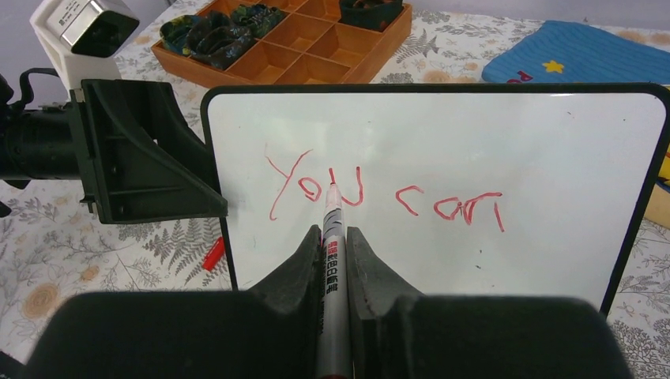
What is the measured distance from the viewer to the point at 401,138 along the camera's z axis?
23.4 centimetres

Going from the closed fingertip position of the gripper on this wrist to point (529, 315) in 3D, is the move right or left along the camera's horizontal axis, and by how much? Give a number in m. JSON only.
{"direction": "right", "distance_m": 0.019}

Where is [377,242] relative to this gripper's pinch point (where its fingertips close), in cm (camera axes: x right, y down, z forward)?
(3.2, 2.0, 12.2)

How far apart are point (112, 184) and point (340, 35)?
1.379 feet

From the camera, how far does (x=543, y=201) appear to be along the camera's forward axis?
22.7cm

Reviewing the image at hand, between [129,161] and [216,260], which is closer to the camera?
[129,161]

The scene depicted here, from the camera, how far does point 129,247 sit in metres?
0.406

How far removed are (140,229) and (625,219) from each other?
0.474 m

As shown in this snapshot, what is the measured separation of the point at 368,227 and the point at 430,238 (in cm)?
4.7

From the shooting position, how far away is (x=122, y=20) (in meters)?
0.240

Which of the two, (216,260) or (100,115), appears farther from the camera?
(216,260)

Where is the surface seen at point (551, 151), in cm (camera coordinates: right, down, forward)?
(13.4, -2.7, 21.3)

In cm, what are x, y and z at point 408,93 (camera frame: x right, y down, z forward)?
(4.6, -6.5, 22.1)

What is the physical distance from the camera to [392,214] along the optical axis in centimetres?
26.0

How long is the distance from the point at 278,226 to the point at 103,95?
15.0cm

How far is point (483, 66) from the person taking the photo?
1.511ft

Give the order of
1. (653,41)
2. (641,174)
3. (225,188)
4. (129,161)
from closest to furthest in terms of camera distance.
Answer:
1. (641,174)
2. (129,161)
3. (225,188)
4. (653,41)

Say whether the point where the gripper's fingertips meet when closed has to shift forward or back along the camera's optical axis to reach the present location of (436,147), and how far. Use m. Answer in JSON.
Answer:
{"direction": "forward", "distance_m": 0.081}

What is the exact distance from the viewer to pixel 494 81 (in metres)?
0.448

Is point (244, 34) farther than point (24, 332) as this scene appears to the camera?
Yes

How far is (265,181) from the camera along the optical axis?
26.7 cm

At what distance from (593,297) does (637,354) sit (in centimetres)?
10.1

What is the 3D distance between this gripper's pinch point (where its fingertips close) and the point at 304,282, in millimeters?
64

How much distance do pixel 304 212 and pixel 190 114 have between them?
0.354 meters

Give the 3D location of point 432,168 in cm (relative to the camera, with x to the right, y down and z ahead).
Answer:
(6.6, -1.7, 23.8)

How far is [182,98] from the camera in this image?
1.802 feet

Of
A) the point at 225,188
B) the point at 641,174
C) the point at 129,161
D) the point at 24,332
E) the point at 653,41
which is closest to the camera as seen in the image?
the point at 641,174
